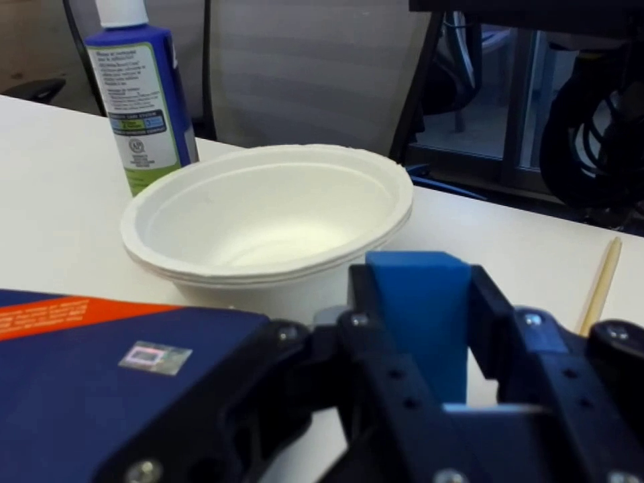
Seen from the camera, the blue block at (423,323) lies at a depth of 16.4 centimeters.
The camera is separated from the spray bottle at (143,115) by 30.6 centimeters.
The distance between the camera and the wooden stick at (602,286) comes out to 27.6 centimeters.
